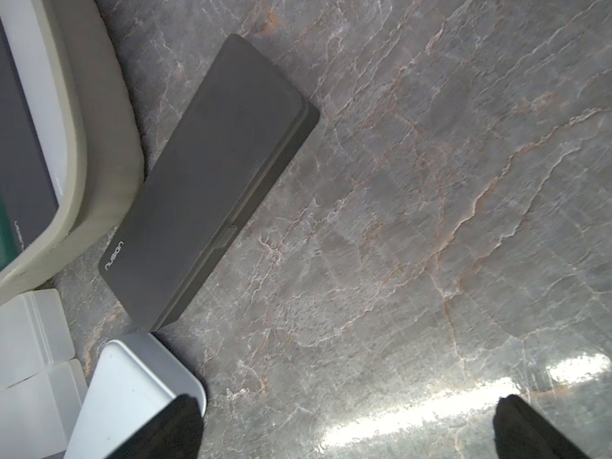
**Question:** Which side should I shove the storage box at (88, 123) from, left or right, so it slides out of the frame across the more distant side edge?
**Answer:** left

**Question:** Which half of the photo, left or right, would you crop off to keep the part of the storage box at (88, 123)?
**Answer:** right

